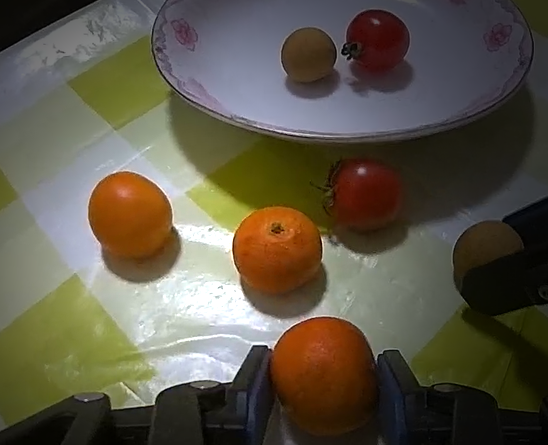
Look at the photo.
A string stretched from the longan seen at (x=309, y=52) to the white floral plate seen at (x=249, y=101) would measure 3.5 cm.
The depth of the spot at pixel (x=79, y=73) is 26.9 cm.
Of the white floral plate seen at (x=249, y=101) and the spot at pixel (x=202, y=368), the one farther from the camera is the white floral plate seen at (x=249, y=101).
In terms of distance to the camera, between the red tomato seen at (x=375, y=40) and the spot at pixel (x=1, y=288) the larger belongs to the red tomato seen at (x=375, y=40).
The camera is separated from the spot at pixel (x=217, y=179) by 22.1 cm.
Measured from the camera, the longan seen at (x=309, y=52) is 23.3 cm away.
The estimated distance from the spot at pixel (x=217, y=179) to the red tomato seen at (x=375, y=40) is 9.7 cm.
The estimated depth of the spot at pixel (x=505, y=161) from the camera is 21.8 cm.
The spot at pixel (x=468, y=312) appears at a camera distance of 17.7 cm.
